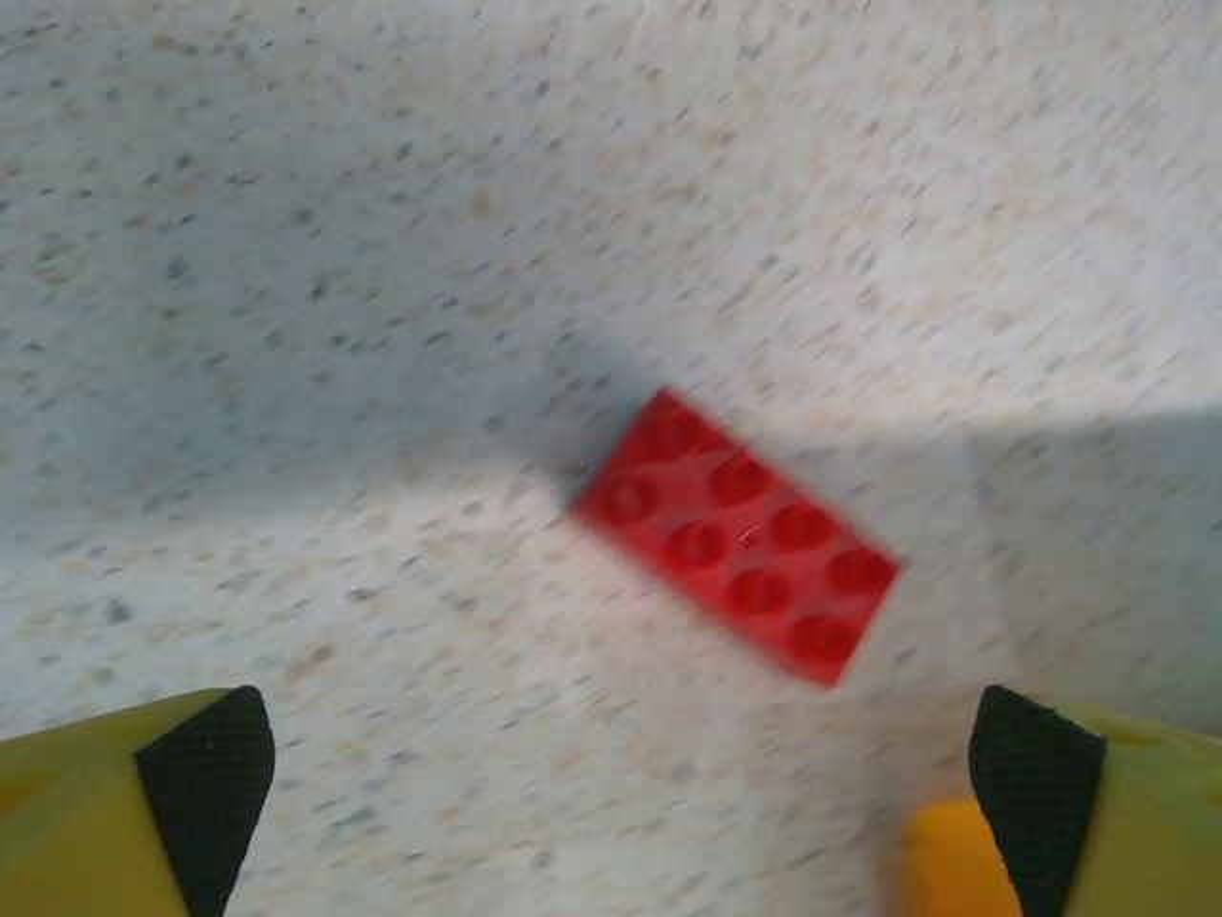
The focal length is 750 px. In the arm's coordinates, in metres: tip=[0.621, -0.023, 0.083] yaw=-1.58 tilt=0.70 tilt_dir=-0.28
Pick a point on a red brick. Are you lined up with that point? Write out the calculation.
Red brick: pixel (741, 533)
Going straight down, the gripper lands at: (553, 680)
Offset right in the image ~ 0.036 m
Offset up in the image ~ 0.029 m
Image right, in the arm's axes = (cos(yaw), sin(yaw)) = (cos(-1.58), sin(-1.58)) = (-0.009, -1.000)
Image up, in the arm's axes = (-sin(yaw), cos(yaw)) = (1.000, -0.009)
Move = offset right * image right + offset up * image up = 0.036 * (-0.009, -1.000) + 0.029 * (1.000, -0.009) = (0.029, -0.036) m
Goal = tip + move = (0.621, -0.023) + (0.029, -0.036) = (0.650, -0.059) m
Distance to move = sqrt(0.029**2 + (-0.036)**2) = 0.046 m
Lined up (within 0.02 m)? 0.046 >= 0.02, so no
